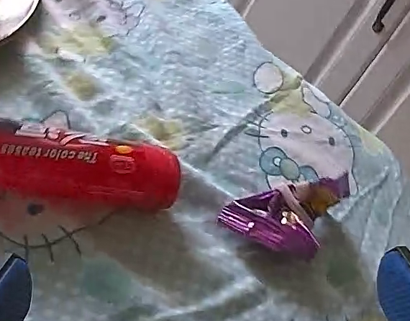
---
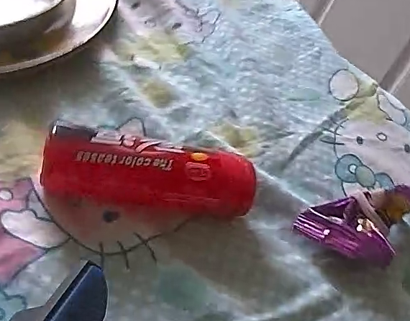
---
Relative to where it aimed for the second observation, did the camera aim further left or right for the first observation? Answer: right
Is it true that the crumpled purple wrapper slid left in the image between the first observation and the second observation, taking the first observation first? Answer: no
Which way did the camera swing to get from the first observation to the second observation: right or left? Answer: left
